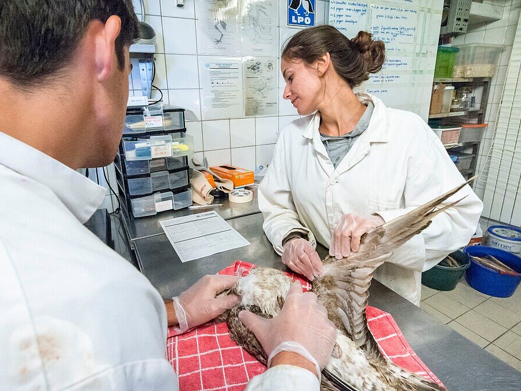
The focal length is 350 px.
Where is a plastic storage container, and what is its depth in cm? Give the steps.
Pixel: (150, 165)
Opposite edges: (120, 167), (188, 162)
Span in pixels = √((188 − 120)² + (167 − 162)²) = 68 px
Actual span ≈ 22.0 cm
Distance from the camera = focal length × actual span ÷ span in pixels = 350 × 22.0 ÷ 68 = 113.2 cm
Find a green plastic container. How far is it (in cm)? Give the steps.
Pixel: (446, 274)
Opposite edges: (425, 285), (469, 259)
Span in pixels = √((469 − 425)² + (285 − 259)²) = 51 px
Actual span ≈ 25.1 cm
Distance from the camera = focal length × actual span ÷ span in pixels = 350 × 25.1 ÷ 51 = 172.3 cm
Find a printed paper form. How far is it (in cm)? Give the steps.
Pixel: (201, 236)
Opposite edges: (164, 231), (249, 243)
Span in pixels = √((249 − 164)² + (243 − 231)²) = 86 px
Actual span ≈ 25.6 cm
Distance from the camera = focal length × actual span ÷ span in pixels = 350 × 25.6 ÷ 86 = 104.2 cm
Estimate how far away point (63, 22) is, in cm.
50.9
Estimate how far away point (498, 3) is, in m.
1.95
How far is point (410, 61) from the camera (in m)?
1.70
